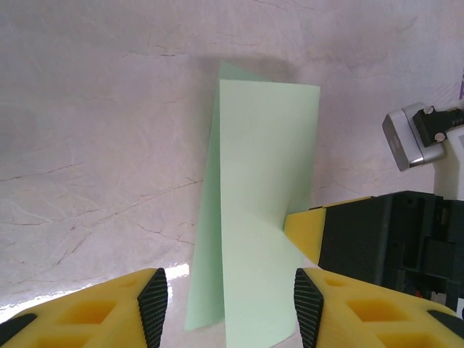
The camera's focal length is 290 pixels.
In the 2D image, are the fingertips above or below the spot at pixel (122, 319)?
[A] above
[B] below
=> [A] above
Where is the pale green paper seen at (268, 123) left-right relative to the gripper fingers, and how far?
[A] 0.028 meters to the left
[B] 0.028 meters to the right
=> [B] 0.028 meters to the right
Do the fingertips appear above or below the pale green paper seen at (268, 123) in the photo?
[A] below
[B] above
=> [A] below
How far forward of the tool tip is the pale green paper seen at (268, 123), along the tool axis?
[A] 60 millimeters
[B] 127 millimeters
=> [B] 127 millimeters
